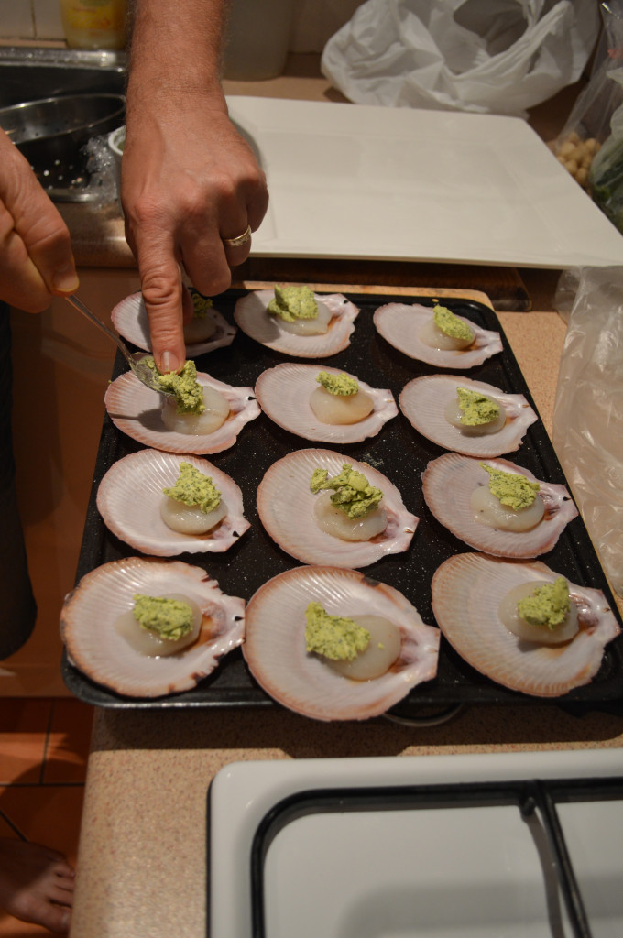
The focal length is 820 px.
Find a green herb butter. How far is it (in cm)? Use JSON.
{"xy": [348, 491], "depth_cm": 41.7}
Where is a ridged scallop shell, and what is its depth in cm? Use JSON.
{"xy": [308, 670], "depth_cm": 37.1}
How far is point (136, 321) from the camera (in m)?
0.513
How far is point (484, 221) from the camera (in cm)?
62.4
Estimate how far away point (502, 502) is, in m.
0.436
